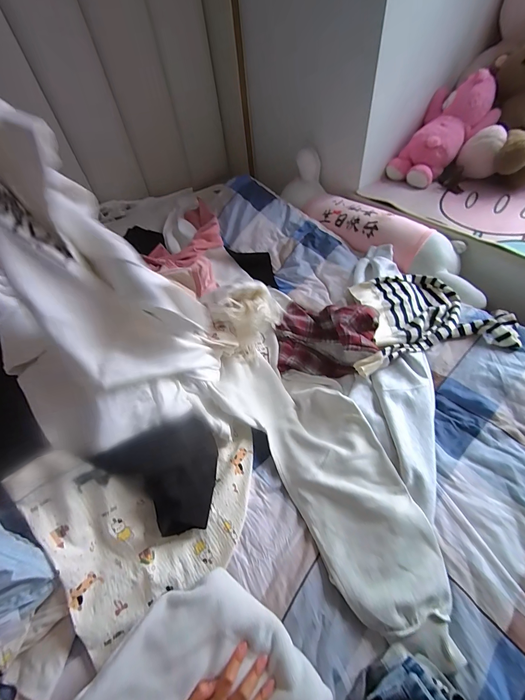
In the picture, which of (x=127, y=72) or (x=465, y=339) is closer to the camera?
(x=465, y=339)

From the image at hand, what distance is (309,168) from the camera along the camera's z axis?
1.016 meters

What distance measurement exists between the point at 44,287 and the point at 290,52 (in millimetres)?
1387

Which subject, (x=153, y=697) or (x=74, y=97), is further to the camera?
(x=74, y=97)

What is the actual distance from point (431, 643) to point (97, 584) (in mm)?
490

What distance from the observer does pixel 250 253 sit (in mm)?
960

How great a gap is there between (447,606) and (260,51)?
1.735 metres

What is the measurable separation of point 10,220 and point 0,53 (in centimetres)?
87.9

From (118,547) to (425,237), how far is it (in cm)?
96.9

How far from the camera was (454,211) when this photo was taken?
89.2 cm

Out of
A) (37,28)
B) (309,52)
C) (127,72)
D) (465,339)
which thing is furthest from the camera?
(309,52)

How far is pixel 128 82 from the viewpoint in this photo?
1.044m

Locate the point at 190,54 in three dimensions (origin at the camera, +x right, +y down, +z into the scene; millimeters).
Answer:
(-244, -1006, 1049)

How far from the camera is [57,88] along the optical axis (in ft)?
3.193

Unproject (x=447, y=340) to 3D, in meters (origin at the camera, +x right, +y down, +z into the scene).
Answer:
(0.425, -0.022, 0.710)

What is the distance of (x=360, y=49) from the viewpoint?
117.2 centimetres

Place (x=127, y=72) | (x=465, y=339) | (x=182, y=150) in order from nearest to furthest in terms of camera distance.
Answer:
1. (x=465, y=339)
2. (x=127, y=72)
3. (x=182, y=150)

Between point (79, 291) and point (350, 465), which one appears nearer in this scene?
point (79, 291)

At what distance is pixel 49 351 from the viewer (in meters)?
0.481

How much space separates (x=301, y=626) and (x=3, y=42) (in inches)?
57.16

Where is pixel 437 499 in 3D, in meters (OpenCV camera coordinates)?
(0.299, 0.255, 0.527)

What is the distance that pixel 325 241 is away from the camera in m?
0.940

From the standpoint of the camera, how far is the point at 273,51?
119.9 cm
